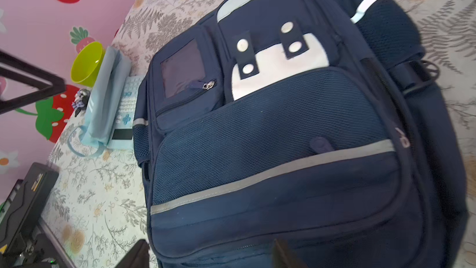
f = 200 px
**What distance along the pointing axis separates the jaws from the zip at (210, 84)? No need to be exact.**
230 mm

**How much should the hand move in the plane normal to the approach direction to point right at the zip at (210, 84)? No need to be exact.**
right 4 mm, then up 25 mm

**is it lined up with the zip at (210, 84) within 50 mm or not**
yes

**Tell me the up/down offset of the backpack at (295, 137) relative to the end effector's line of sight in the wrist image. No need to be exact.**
up 9 mm

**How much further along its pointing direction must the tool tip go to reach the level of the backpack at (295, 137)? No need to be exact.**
97 mm

